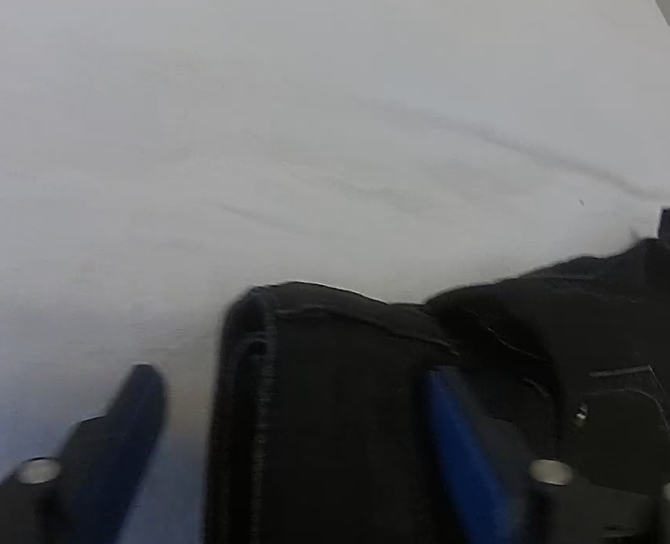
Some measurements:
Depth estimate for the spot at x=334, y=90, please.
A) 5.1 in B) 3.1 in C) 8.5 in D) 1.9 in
C
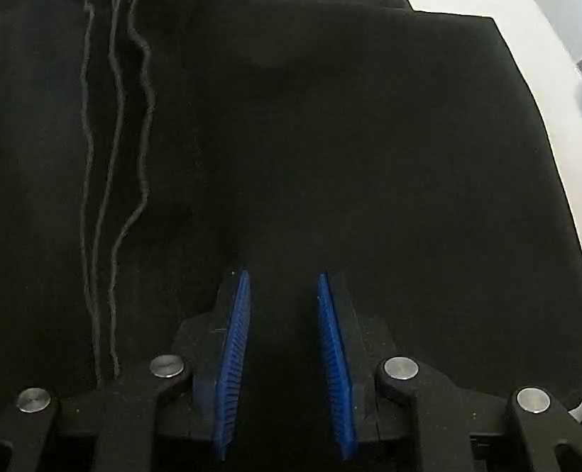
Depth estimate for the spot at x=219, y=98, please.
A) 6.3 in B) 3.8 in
A
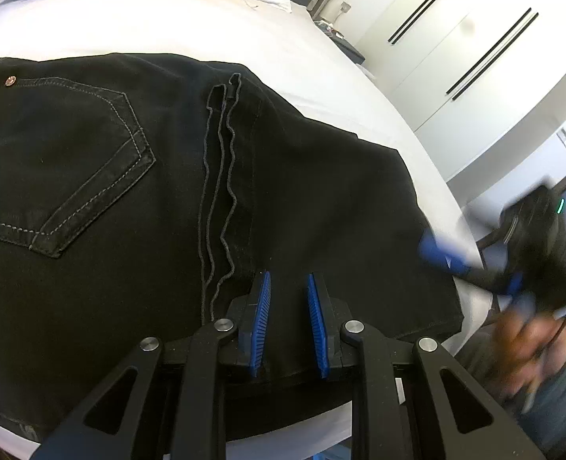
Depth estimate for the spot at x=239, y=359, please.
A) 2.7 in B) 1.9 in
A
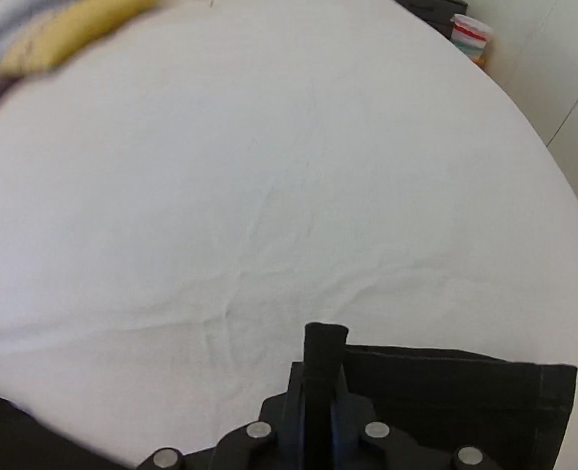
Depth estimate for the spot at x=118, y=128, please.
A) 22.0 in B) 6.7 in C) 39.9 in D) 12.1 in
D
